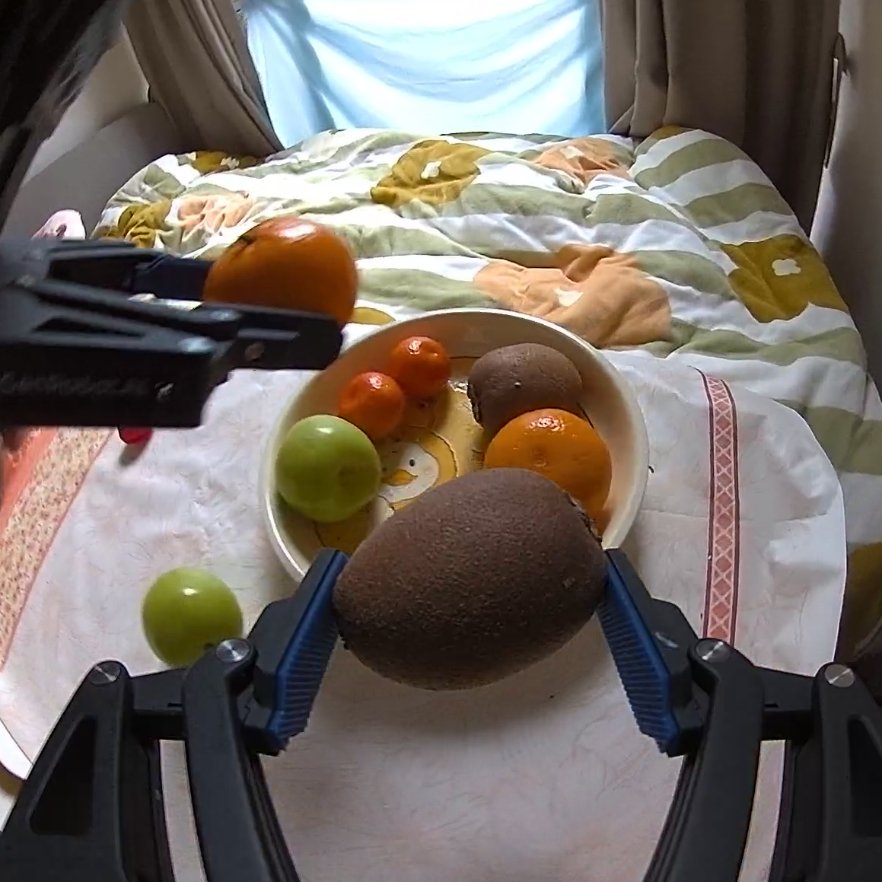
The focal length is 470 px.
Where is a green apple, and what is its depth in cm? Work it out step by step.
Position in the image: (326, 470)
Edges: (299, 512), (355, 427)
Apparent size = sqrt((355 - 299)^2 + (512 - 427)^2) = 102 px
True size ≈ 5.0 cm
Distance = focal length * true size / apparent size = 470 * 5.0 / 102 = 23.0 cm
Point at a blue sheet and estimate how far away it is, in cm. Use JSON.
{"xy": [491, 44], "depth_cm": 99.7}
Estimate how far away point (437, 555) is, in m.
0.094
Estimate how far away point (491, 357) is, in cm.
24.4
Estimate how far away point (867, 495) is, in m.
0.354
